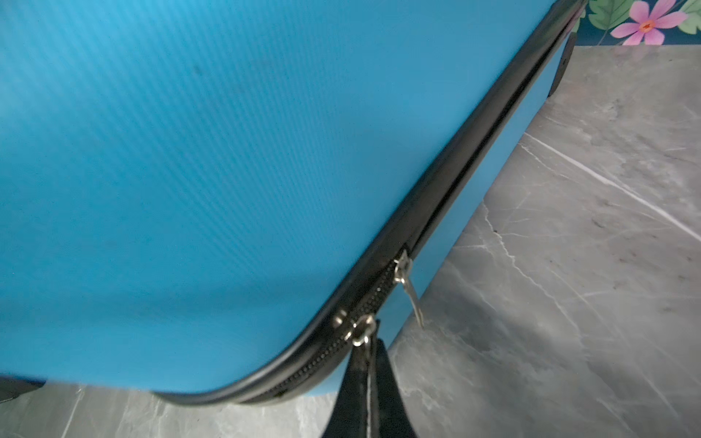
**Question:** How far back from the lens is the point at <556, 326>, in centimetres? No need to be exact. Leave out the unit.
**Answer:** 16

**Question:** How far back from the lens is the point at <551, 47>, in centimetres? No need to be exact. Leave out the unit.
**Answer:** 16

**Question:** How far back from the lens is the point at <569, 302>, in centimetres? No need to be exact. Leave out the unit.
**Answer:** 17

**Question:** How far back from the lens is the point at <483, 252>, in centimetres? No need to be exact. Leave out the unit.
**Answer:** 20

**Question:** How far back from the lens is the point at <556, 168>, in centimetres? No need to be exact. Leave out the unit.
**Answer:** 23

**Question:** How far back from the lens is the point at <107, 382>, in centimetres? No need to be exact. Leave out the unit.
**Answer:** 6

